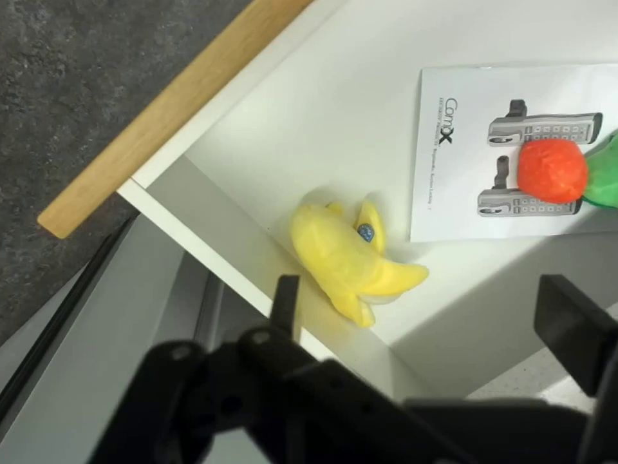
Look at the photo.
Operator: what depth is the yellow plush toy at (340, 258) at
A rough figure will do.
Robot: It's about 37 cm away.
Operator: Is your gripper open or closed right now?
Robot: It's open.
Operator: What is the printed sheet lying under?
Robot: The printed sheet is partly under a red-orange and green soft object.
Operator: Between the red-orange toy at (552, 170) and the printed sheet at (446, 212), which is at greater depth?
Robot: The printed sheet sits farther back.
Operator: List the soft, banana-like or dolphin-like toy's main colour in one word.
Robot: Yellow
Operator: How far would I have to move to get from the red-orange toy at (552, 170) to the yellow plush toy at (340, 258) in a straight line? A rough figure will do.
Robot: Estimated: 17 cm.
